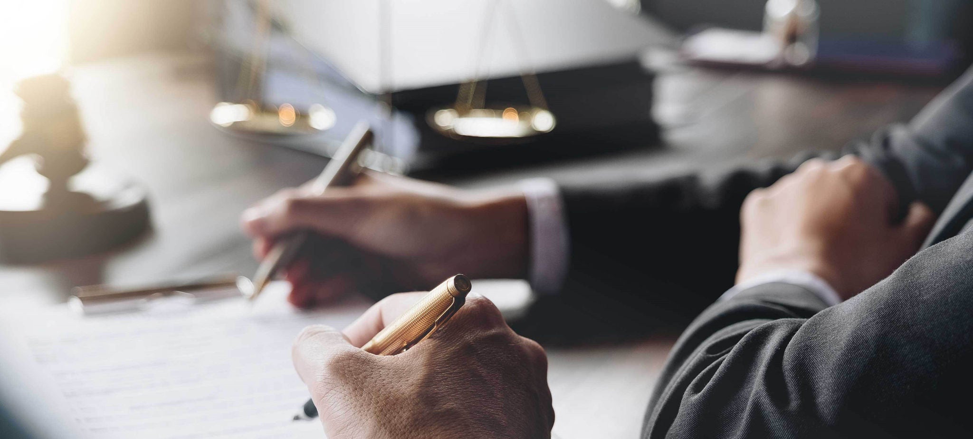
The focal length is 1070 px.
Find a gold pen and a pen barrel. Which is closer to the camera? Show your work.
Gold pen: at (327, 179), depth ≈ 72.4 cm
Pen barrel: at (421, 317), depth ≈ 47.4 cm
Comparison: 47.4 < 72.4
Answer: pen barrel
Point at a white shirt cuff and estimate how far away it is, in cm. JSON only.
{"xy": [791, 279], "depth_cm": 59.4}
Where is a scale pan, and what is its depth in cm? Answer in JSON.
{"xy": [491, 121], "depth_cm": 86.2}
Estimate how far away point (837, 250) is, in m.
0.632
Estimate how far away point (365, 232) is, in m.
0.685
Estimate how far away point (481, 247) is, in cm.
70.2
